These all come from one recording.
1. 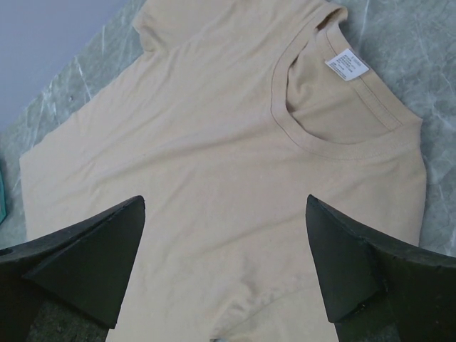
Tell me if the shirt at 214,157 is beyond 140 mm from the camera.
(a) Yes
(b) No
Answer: (a) Yes
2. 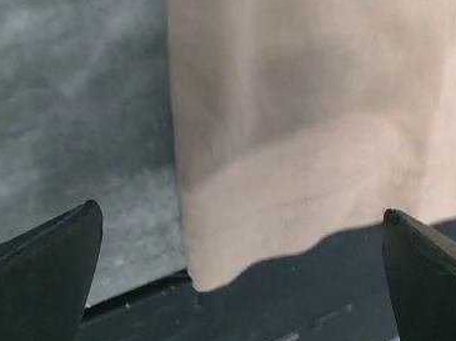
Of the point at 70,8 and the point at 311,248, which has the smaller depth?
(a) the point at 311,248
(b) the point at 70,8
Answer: (b) the point at 70,8
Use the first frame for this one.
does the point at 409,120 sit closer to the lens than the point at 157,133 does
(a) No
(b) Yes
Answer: (b) Yes
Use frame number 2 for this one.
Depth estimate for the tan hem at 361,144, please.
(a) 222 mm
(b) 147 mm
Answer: (a) 222 mm
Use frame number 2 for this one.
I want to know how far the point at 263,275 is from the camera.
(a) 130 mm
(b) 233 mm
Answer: (b) 233 mm
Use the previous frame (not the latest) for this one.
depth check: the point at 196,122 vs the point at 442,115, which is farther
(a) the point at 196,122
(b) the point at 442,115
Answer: (a) the point at 196,122
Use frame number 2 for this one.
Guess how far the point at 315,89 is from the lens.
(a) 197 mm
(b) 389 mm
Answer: (a) 197 mm
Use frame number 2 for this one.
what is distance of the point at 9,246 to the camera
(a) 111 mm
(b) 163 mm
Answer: (a) 111 mm
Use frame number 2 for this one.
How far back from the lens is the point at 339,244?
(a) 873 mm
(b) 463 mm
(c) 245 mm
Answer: (c) 245 mm
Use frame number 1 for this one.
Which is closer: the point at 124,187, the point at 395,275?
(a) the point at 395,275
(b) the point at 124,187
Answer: (a) the point at 395,275
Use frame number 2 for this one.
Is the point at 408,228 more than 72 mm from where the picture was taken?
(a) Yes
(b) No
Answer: (a) Yes
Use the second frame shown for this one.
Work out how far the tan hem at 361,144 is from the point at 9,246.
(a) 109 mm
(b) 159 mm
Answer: (b) 159 mm
